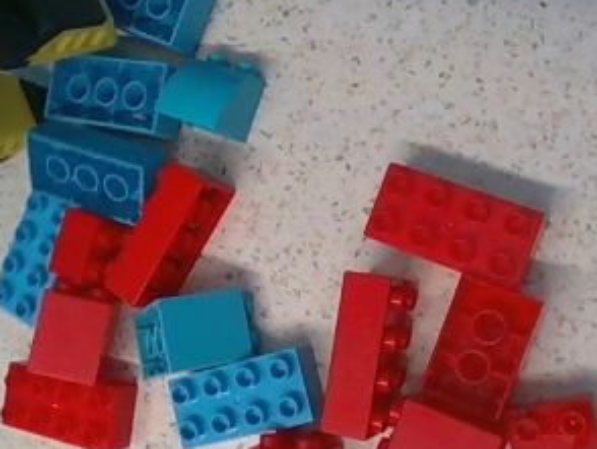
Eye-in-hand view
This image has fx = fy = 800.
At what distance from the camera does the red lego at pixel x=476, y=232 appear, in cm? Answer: 30.2 cm
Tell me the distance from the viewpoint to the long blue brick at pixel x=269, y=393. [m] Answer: 0.334 m
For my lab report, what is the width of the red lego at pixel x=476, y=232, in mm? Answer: 31 mm
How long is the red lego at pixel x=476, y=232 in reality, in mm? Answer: 63 mm
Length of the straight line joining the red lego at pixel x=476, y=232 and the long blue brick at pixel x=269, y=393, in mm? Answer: 108 mm
